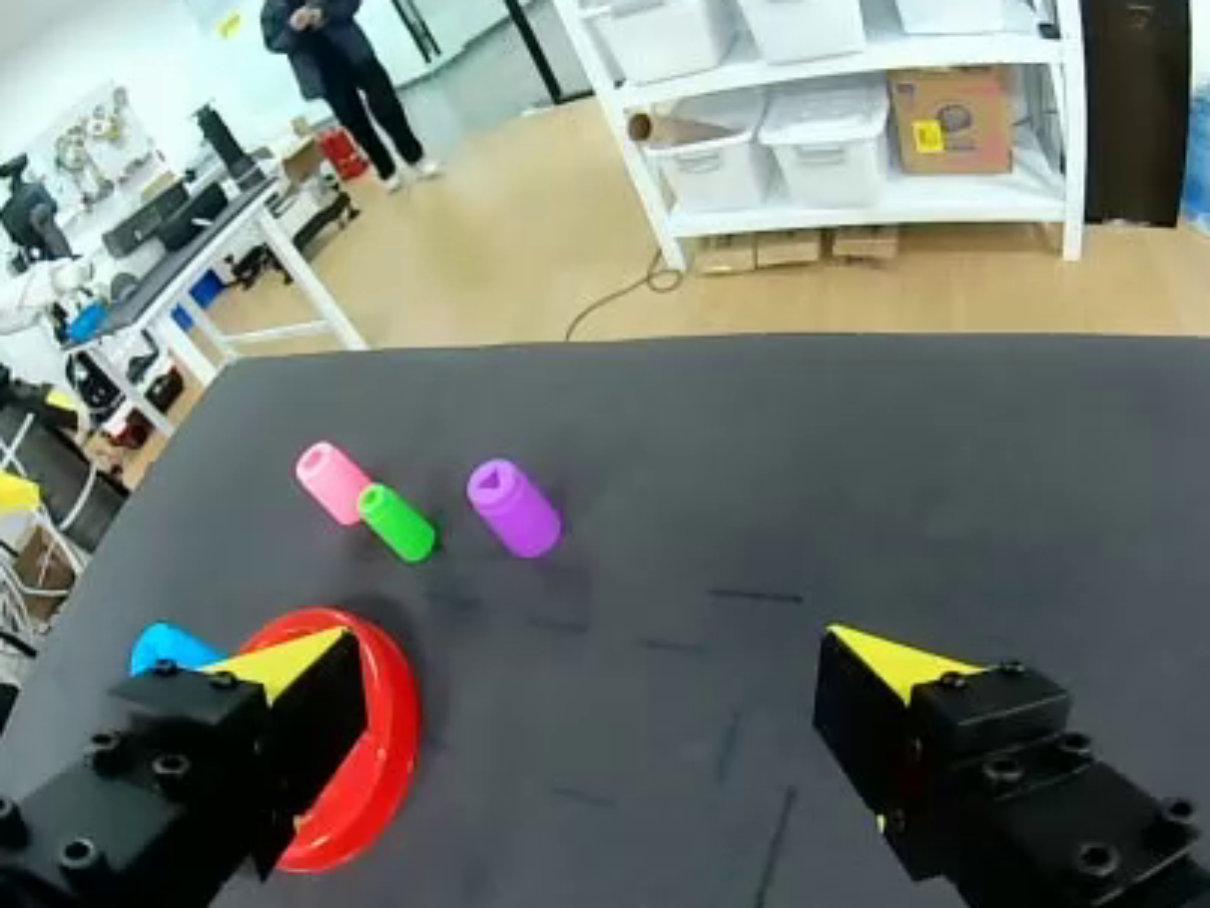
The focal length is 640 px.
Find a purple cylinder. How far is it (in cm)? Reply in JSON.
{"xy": [504, 495], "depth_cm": 32.9}
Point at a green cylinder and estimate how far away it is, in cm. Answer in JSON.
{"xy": [396, 525], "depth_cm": 37.1}
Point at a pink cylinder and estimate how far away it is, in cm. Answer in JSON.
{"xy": [324, 468], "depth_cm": 41.3}
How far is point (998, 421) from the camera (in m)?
0.294
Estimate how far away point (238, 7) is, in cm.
316.1
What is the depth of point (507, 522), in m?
0.339
